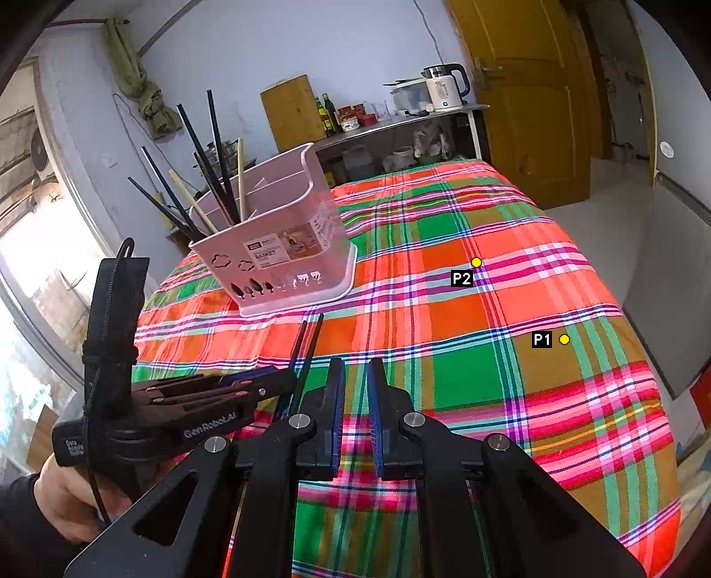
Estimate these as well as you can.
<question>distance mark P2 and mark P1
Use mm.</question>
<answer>112</answer>
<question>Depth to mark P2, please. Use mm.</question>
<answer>232</answer>
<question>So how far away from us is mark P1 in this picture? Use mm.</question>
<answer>143</answer>
